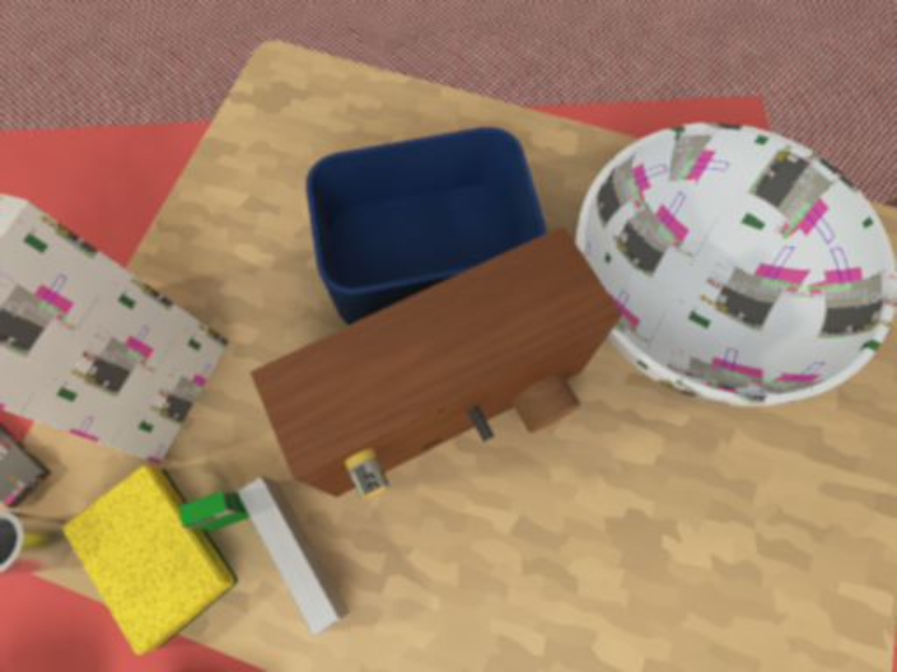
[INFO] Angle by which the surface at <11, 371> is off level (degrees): 73
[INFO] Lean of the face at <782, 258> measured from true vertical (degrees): 48
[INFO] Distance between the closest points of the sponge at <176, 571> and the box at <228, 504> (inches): 0.2
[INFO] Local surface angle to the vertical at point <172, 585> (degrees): 90
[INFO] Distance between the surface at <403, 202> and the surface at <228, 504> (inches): 9.6
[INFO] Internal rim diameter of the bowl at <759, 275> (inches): 7.1
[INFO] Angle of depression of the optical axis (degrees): 70
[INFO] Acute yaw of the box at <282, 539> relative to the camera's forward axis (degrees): 32
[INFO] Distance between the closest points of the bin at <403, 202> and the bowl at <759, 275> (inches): 0.7
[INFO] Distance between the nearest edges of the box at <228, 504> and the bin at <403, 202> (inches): 5.1
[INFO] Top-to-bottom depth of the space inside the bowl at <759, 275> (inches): 2.6
